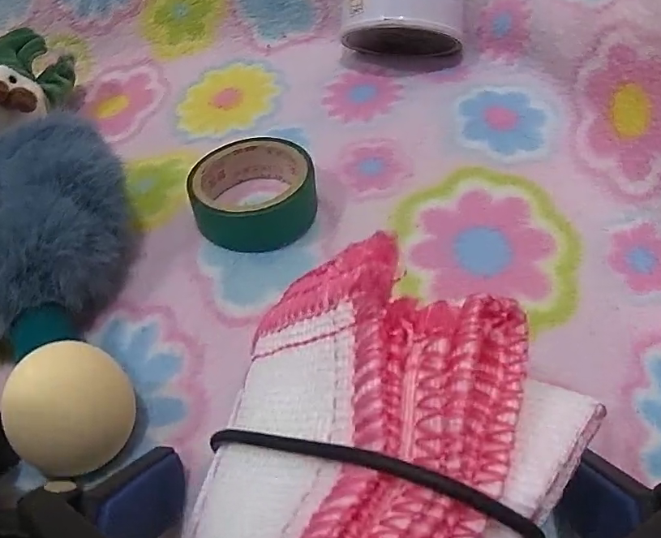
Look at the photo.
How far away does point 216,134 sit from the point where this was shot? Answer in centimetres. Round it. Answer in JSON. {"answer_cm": 27}
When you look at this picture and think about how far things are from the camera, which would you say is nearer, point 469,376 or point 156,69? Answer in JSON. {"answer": "point 469,376"}
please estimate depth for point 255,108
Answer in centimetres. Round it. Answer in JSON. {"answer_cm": 29}
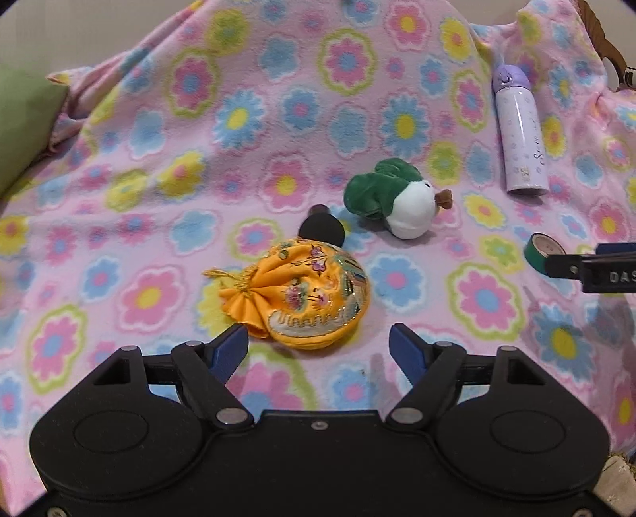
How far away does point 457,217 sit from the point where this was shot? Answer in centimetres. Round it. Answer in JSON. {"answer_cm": 29}
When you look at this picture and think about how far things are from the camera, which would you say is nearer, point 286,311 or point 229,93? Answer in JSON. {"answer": "point 286,311"}
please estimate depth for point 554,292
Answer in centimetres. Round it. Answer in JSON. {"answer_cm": 21}
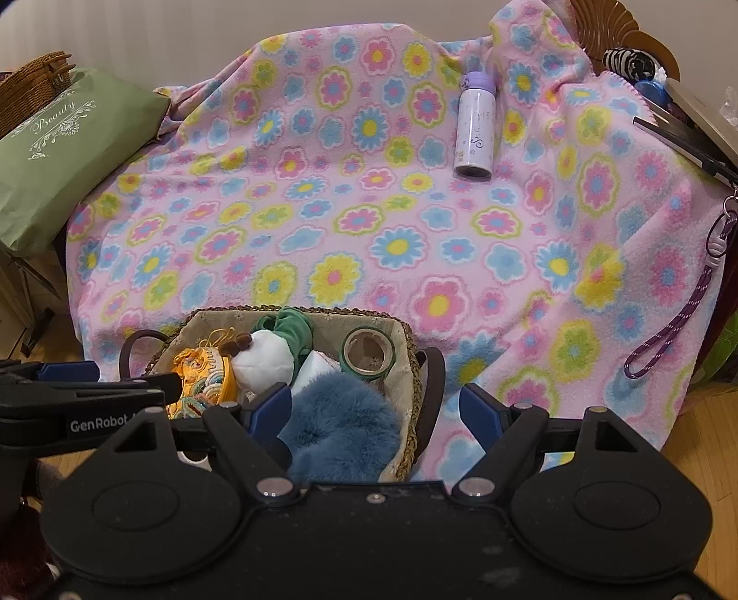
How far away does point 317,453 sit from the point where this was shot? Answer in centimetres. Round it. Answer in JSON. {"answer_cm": 21}
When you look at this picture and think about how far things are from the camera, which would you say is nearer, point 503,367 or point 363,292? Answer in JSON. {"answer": "point 503,367"}
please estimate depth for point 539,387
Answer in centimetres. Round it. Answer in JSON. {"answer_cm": 28}
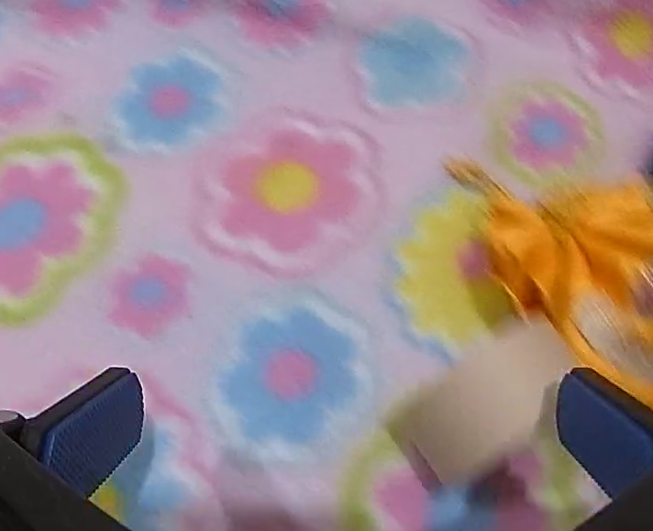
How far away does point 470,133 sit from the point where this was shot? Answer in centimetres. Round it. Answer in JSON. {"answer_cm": 26}
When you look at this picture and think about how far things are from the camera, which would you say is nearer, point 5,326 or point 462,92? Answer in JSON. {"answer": "point 5,326"}
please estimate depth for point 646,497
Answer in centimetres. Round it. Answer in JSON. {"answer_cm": 7}
